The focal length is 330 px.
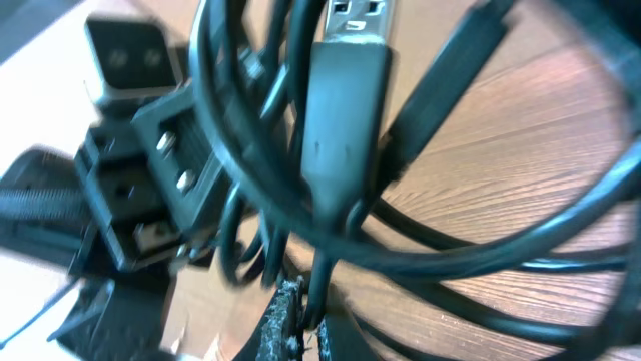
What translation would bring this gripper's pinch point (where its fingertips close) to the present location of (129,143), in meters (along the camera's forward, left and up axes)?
(0.057, 0.088, 0.051)

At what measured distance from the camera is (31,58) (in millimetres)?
813

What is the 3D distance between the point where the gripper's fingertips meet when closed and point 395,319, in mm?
461

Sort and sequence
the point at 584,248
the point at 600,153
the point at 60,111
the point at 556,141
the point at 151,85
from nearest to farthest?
1. the point at 151,85
2. the point at 584,248
3. the point at 600,153
4. the point at 556,141
5. the point at 60,111

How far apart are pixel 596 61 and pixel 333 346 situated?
2.012 feet

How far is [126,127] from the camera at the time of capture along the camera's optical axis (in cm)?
15.4

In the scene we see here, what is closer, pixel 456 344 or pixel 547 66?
pixel 456 344

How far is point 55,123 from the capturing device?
2.690 feet

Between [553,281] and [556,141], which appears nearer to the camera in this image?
[553,281]

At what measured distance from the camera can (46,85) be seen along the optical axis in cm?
81.9

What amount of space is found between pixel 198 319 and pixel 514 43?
1.013 metres

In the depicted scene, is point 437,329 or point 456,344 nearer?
point 456,344

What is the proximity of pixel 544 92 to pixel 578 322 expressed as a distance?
0.353 m

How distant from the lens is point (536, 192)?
17.14 inches

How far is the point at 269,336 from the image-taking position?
0.062 meters

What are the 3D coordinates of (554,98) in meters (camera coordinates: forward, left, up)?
(0.493, -0.362, 0.123)

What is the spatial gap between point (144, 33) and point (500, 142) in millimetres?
529

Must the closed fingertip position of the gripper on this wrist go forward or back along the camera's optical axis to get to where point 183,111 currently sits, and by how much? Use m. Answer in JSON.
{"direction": "forward", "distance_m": 0.048}

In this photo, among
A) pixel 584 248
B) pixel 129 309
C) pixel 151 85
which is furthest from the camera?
pixel 584 248

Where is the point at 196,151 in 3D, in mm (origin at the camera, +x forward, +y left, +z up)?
(145, 54, 12)

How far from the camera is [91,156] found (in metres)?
0.147

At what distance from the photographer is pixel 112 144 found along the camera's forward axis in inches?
5.84

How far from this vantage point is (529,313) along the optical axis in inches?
14.34

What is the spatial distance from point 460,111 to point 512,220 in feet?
0.938

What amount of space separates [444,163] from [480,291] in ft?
0.838

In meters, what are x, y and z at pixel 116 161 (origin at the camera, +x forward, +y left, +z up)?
(0.150, 0.093, 0.008)

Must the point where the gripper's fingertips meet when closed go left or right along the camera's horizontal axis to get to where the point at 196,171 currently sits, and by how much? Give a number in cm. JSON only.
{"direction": "left", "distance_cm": 5.4}
